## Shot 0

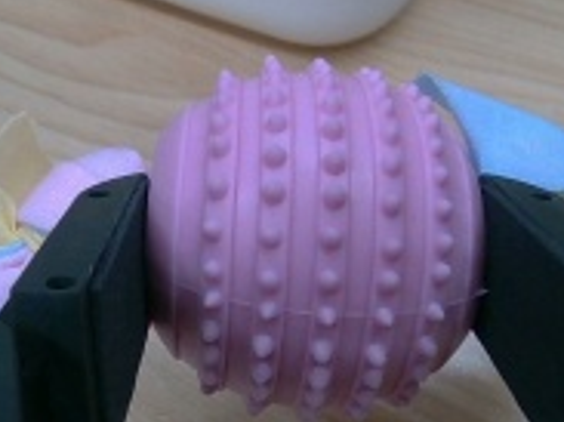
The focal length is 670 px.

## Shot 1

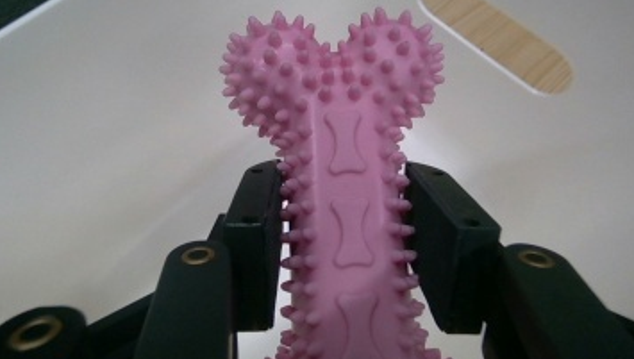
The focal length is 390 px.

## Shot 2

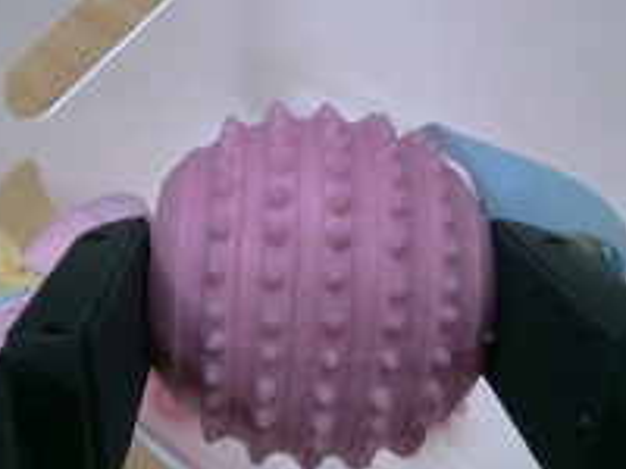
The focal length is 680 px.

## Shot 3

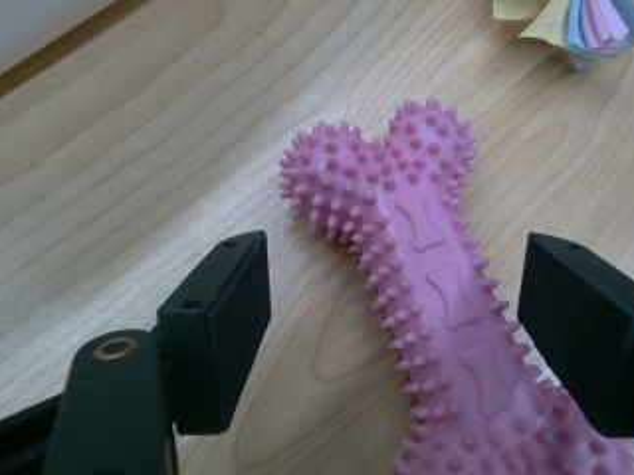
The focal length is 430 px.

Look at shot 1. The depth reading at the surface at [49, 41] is 0.128 m.
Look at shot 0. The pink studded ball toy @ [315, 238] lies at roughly 0.088 m from the camera.
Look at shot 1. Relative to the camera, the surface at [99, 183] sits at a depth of 0.188 m.
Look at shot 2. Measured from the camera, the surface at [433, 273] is 0.092 m away.
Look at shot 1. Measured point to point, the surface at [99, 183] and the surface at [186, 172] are 0.053 m apart.
